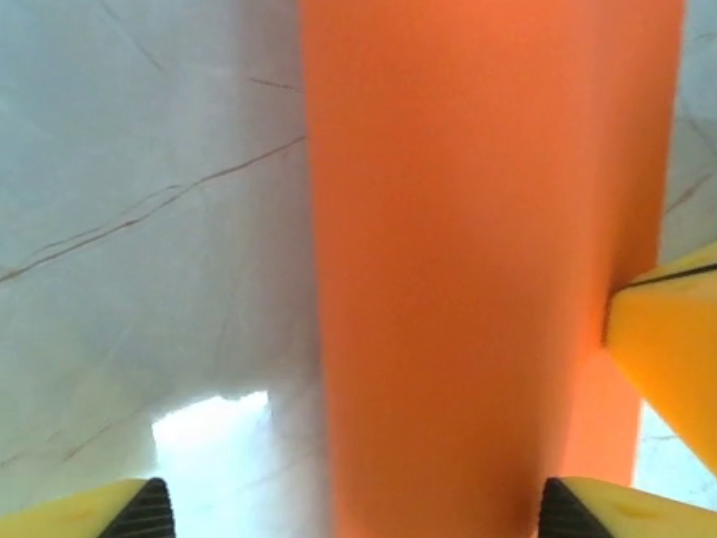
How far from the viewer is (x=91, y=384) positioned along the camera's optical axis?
9.4 centimetres

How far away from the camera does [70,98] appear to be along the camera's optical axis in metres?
0.082

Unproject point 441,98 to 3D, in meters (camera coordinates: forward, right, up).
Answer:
(0.086, 0.011, 0.023)

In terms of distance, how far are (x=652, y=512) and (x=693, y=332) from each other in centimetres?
4.2

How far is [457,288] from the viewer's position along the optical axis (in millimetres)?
93

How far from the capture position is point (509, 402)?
0.101 m

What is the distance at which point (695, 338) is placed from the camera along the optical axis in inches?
4.22

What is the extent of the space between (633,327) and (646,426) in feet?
0.131

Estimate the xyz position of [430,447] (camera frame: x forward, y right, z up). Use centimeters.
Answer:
(10.0, 1.1, -2.8)

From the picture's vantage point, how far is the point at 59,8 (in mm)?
79

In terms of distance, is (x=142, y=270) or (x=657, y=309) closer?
(x=142, y=270)

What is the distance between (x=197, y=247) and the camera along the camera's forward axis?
9.5 centimetres

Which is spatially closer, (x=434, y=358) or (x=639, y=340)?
(x=434, y=358)

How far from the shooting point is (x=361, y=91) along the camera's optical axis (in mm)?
88

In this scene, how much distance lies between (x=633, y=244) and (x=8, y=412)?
11.5 centimetres

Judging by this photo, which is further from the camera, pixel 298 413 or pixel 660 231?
pixel 660 231

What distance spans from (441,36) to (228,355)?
0.057 m

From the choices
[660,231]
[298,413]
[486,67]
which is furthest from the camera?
[660,231]

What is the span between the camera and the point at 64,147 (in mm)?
84

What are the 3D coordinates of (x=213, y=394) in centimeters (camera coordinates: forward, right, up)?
(10.2, -2.3, -2.0)

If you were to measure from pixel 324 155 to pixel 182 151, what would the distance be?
0.067ft

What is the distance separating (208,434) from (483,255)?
0.173 ft

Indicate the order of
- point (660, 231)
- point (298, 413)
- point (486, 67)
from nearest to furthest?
point (486, 67) < point (298, 413) < point (660, 231)
